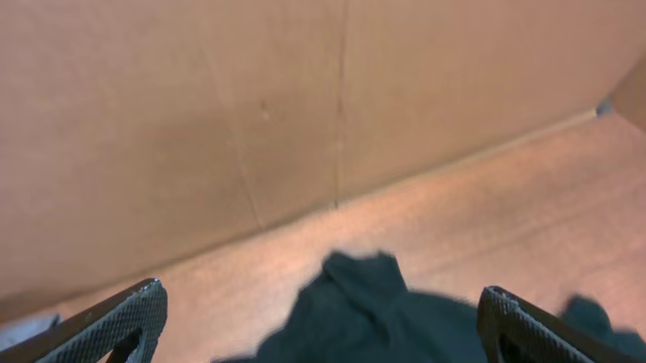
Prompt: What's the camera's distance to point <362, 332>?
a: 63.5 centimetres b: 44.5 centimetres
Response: b

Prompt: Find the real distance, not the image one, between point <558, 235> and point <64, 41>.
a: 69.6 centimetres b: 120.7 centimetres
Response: a

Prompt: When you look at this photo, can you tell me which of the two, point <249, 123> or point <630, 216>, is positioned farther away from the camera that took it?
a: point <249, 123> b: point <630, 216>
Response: b

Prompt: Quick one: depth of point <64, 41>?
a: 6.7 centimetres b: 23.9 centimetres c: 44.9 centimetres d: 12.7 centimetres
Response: b

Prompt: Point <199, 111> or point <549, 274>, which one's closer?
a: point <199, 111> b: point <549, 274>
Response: a

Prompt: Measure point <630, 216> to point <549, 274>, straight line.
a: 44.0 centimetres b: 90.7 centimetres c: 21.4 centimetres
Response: c

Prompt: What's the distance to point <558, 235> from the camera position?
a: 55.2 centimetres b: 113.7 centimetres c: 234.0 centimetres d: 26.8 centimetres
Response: a

